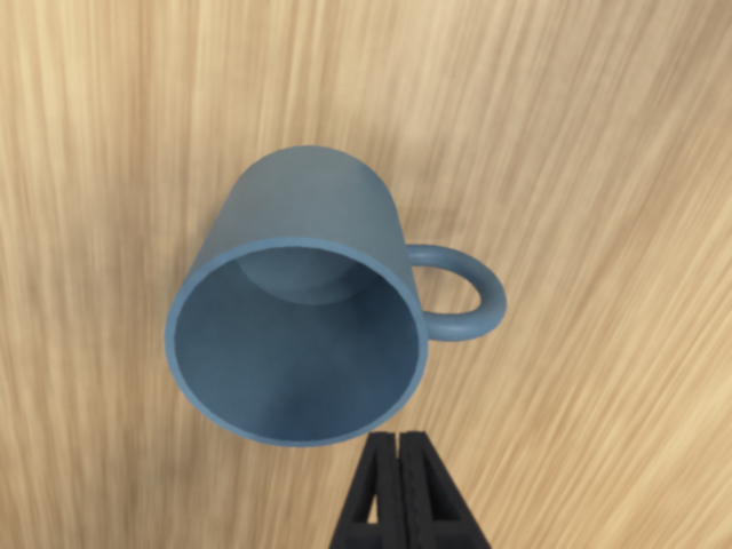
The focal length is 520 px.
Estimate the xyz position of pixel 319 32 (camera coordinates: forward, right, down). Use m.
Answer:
(0.206, -0.018, -0.096)

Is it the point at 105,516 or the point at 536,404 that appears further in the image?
the point at 105,516

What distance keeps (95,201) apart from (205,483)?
19.2cm

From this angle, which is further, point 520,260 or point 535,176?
point 520,260

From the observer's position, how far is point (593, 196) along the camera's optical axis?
9.67 inches

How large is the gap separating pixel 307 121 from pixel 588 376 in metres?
0.21

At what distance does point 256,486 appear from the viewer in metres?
0.33

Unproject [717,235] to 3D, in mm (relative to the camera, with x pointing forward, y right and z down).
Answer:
(259, 175, -20)

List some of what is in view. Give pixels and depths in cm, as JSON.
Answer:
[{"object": "mug", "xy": [309, 308], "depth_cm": 26.1}]

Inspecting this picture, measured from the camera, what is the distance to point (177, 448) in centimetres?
31.4

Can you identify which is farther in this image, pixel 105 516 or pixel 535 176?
pixel 105 516

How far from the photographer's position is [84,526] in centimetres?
34.5

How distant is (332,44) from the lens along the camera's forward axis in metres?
0.21

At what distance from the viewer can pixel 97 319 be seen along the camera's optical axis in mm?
267

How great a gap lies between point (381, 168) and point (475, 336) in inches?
3.65

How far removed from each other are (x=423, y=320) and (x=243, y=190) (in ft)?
0.29

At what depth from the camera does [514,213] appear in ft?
0.81

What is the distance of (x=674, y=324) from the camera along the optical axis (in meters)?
0.28
